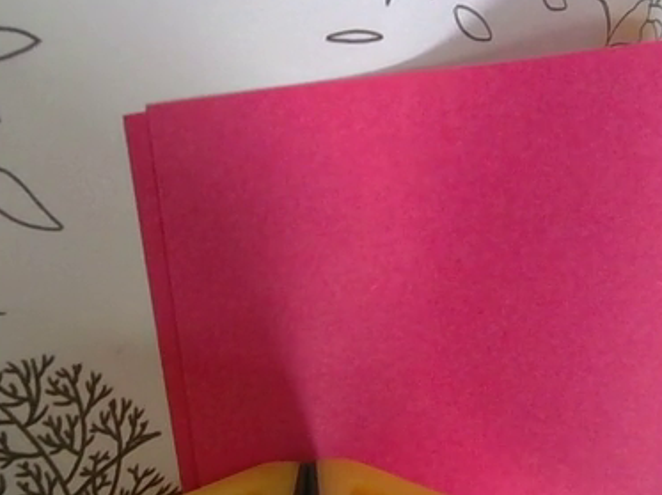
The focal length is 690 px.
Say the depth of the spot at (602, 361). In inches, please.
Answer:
4.2
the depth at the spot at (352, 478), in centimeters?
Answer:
8.2
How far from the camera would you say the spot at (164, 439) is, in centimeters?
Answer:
8.1
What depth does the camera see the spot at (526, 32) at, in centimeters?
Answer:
9.8
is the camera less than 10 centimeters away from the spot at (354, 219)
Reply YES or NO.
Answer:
YES
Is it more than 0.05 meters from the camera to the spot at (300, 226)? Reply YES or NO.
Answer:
YES
